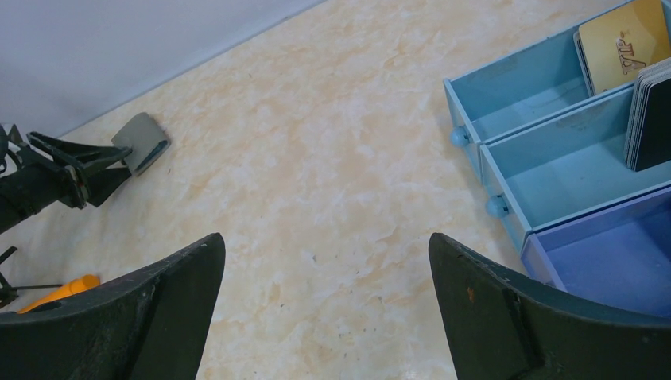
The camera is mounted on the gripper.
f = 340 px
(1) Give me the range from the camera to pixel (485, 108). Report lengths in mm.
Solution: About 342 mm.
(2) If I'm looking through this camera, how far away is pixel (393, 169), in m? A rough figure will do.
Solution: About 0.37 m.
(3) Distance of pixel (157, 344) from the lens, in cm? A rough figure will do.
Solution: About 9 cm.
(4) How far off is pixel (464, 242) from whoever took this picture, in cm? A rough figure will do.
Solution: About 32 cm.
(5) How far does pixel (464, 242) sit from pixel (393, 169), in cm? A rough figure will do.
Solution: About 11 cm.
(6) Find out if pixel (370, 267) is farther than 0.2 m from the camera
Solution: Yes.
